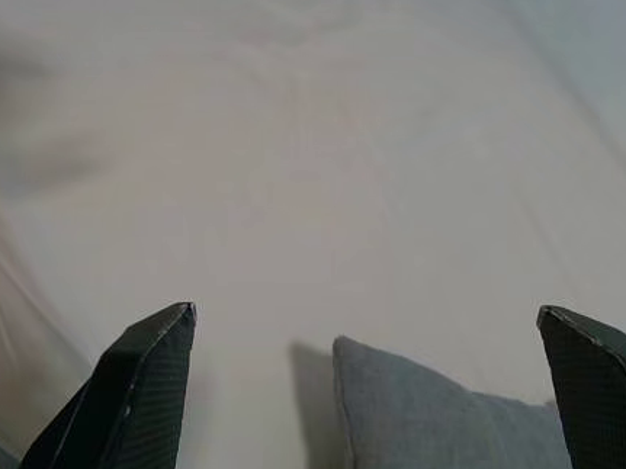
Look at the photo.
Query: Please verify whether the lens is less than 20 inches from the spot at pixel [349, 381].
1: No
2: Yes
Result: 2
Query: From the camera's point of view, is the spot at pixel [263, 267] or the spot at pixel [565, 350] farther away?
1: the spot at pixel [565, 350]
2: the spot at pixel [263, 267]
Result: 2
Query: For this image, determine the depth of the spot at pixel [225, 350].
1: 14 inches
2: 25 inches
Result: 1
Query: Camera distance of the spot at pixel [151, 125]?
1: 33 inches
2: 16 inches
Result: 2
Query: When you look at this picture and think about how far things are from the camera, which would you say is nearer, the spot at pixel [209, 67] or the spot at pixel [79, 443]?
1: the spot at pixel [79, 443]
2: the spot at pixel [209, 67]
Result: 1
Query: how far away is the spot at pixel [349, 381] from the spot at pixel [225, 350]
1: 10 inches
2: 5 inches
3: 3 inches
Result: 3
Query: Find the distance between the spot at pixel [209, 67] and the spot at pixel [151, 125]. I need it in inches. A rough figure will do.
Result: 4 inches.
